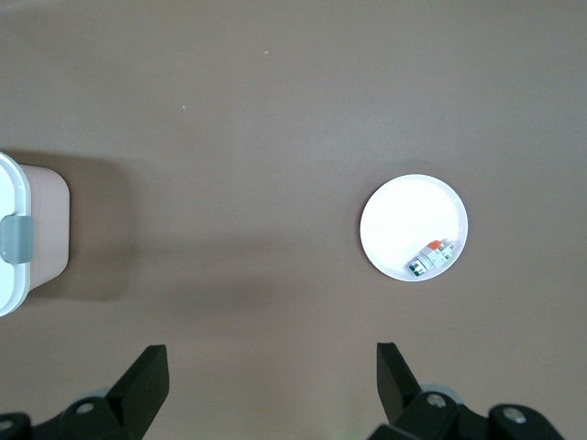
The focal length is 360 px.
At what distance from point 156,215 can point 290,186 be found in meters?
0.242

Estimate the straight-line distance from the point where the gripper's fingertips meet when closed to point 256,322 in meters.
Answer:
0.499

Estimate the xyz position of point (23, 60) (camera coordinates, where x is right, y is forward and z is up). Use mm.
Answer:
(-464, 600, 275)

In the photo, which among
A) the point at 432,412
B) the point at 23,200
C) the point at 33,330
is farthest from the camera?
the point at 33,330

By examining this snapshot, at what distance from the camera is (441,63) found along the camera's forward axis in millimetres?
593

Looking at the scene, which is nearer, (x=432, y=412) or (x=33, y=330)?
(x=432, y=412)

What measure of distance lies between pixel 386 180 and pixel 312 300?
249 mm

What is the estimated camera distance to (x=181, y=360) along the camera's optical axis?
0.653 meters

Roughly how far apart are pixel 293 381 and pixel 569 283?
0.529m

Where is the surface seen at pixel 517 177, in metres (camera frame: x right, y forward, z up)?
(0.385, 0.611, 0.076)

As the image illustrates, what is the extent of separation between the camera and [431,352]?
64.5 cm

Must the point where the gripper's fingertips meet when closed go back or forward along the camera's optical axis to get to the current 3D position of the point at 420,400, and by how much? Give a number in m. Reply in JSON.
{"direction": "back", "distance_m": 0.058}

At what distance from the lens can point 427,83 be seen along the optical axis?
597 mm

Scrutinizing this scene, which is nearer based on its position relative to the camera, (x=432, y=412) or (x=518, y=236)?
(x=432, y=412)

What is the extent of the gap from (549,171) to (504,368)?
1.195 feet

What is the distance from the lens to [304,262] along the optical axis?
24.83 inches

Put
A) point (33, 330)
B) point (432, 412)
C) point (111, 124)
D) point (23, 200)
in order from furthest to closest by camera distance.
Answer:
point (33, 330) → point (111, 124) → point (23, 200) → point (432, 412)

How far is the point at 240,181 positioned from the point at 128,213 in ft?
0.681

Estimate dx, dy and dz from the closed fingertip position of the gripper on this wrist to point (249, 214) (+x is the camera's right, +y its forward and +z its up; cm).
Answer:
(-6.9, 45.9, 7.1)

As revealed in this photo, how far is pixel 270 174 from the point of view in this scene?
61.6 centimetres

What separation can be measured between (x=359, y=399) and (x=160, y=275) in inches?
16.99

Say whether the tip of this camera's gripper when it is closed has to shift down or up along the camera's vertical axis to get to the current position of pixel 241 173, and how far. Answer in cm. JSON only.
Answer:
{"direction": "up", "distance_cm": 14.2}

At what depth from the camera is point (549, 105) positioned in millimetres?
597

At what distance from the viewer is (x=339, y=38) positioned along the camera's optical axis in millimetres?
590

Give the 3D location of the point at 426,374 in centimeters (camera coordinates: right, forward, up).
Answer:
(24.0, 65.0, -28.3)

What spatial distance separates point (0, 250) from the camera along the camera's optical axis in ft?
1.553

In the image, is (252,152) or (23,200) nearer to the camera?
(23,200)
